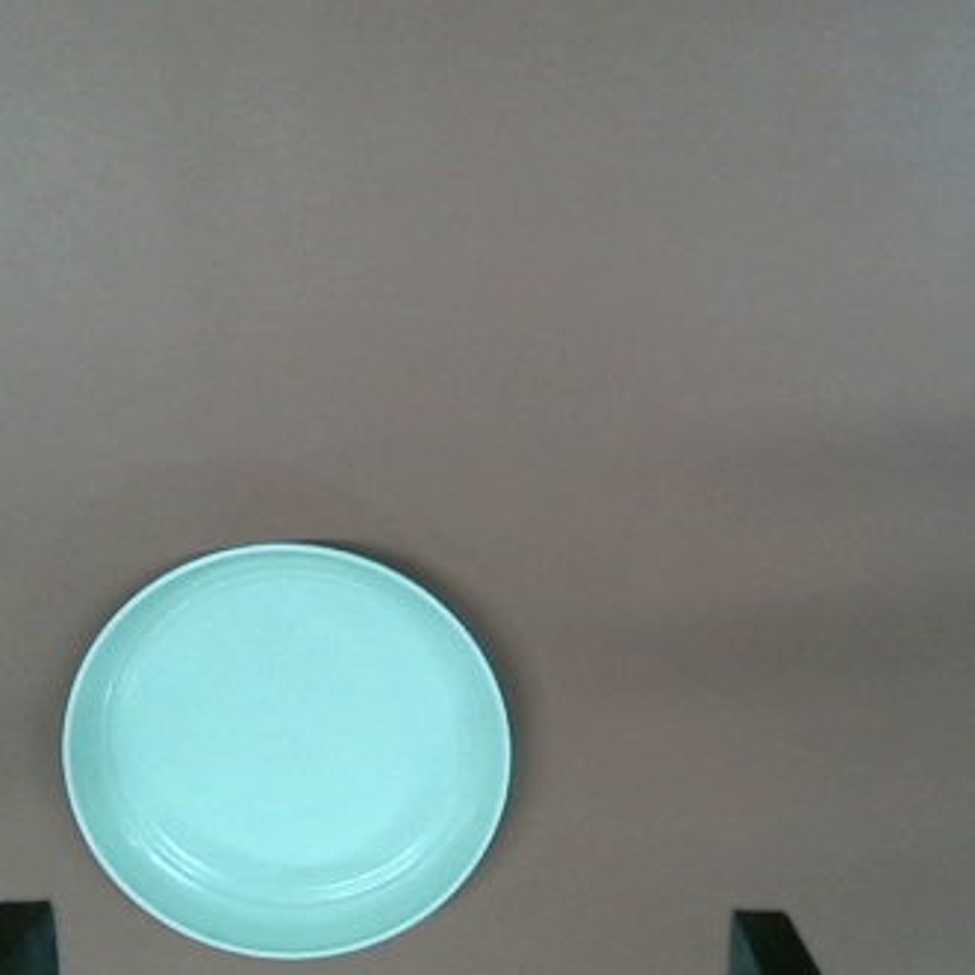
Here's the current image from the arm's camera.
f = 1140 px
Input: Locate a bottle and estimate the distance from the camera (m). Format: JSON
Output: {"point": null, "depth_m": null}
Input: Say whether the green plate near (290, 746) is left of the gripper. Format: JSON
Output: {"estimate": true}
